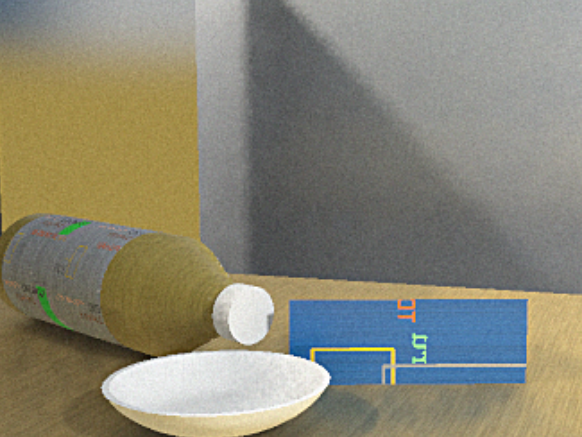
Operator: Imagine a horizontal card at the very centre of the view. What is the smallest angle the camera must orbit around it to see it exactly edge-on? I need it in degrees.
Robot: 7
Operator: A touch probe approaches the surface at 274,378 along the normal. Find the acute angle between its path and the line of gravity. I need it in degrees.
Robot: 39
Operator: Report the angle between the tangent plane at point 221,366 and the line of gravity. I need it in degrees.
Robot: 43
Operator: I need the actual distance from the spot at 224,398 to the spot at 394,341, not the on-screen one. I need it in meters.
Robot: 0.091
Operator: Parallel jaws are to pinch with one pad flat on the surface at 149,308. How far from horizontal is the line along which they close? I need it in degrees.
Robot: 0
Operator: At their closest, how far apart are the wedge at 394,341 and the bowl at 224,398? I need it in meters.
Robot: 0.010
